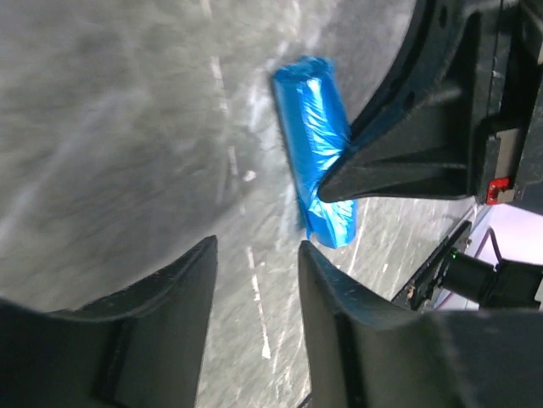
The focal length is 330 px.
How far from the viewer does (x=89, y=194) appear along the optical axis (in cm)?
12.3

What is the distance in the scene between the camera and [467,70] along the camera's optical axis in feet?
0.396

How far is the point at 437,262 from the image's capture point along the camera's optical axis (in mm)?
485

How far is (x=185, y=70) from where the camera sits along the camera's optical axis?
13.4 centimetres

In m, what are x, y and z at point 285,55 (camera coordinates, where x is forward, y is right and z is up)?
(0.168, 0.008, 0.076)

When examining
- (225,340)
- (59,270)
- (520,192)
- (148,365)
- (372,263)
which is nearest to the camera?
(148,365)

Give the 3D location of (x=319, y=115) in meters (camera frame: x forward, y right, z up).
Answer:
(0.162, 0.024, 0.044)

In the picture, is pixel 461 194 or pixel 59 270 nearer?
pixel 59 270

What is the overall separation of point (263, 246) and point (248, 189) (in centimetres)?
4.2

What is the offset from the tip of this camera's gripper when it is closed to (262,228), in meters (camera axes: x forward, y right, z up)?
(0.049, 0.001, 0.005)

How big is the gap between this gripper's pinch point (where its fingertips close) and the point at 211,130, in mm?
56

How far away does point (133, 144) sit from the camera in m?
0.129

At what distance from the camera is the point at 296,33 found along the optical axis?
0.168m

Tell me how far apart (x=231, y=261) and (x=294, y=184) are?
61 mm

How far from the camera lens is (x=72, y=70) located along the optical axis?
0.107 m

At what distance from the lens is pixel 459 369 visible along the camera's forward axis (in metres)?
0.030

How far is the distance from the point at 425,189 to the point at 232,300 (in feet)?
0.413

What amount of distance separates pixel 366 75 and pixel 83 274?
0.664 feet

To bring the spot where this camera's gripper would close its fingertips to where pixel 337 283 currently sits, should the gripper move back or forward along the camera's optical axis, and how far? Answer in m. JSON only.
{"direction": "back", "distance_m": 0.056}

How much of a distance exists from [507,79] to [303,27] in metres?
0.097

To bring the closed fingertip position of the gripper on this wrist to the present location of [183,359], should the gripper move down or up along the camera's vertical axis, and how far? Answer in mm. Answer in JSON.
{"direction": "down", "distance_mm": 26}

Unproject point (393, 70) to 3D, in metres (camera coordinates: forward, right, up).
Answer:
(0.160, 0.059, 0.065)

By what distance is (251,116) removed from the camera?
0.165 m

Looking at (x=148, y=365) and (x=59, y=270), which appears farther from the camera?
(x=59, y=270)

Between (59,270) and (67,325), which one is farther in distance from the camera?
(59,270)

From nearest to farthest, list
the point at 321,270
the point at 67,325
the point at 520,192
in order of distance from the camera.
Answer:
the point at 67,325 < the point at 321,270 < the point at 520,192
